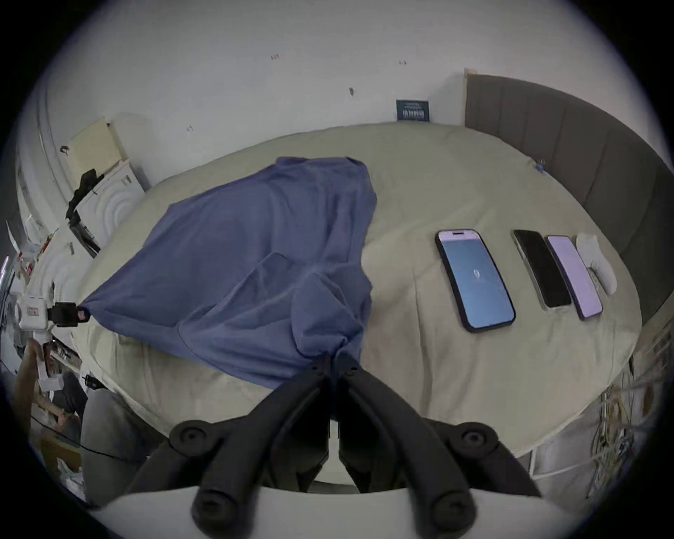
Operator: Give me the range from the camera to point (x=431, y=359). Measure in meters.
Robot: The depth is 0.166 m.
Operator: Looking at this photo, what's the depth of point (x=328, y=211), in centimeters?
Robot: 31.1 cm from the camera.
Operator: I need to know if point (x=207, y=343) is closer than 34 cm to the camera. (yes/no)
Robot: yes
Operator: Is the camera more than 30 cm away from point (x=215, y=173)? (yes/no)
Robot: yes
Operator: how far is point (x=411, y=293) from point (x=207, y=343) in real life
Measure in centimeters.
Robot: Just about 22.3 cm.
